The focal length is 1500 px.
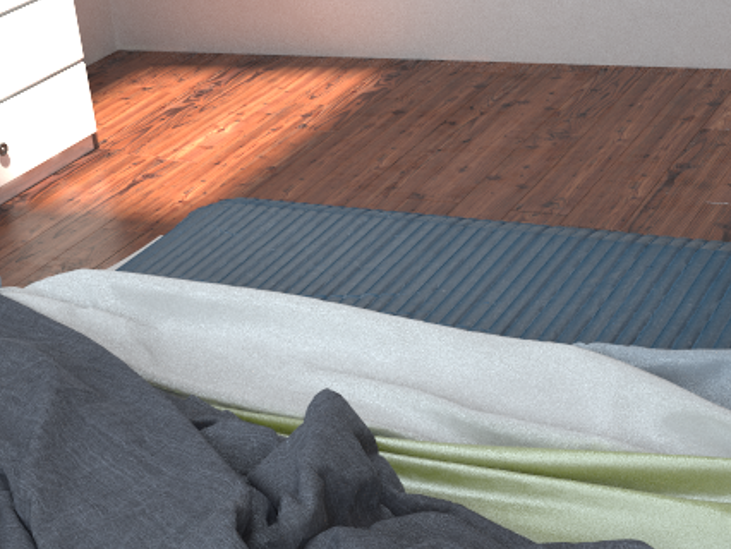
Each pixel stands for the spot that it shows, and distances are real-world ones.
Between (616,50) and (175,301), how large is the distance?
221cm

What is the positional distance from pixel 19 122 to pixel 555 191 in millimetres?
1381

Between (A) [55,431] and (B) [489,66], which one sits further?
(B) [489,66]

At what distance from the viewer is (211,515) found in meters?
1.54

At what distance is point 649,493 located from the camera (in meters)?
1.73

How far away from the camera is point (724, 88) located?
12.8ft

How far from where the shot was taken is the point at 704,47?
404cm

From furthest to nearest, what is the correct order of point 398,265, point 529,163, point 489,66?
point 489,66
point 529,163
point 398,265

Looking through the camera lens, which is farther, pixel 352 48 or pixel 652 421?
pixel 352 48

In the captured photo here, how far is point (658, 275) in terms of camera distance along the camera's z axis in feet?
7.73

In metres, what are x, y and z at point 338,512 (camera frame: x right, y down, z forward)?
(-0.03, 0.23, 1.67)

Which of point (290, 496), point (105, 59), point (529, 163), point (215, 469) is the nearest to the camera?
point (290, 496)

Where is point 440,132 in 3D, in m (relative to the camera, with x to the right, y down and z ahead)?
(0.19, -0.35, 3.91)

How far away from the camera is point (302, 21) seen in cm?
464

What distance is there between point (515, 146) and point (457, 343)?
1.72m

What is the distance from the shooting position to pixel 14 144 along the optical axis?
152 inches

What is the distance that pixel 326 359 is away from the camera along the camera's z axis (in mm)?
2175

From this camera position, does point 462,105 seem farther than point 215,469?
Yes

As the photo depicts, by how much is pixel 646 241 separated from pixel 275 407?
74cm

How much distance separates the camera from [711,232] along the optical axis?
317 cm

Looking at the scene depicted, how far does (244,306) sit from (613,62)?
222cm

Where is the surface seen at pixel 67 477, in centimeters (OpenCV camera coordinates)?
(-34, 22, 181)

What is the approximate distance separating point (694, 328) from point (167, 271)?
0.90m
